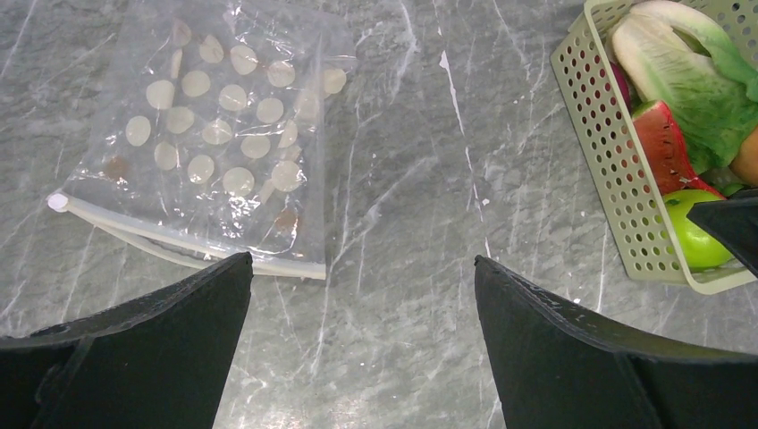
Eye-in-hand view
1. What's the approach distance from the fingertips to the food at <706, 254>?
11.9 cm.
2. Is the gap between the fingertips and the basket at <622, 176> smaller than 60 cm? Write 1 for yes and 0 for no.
1
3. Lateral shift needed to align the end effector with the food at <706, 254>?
Right: 31.0 cm.
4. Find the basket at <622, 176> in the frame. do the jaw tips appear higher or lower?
Lower.
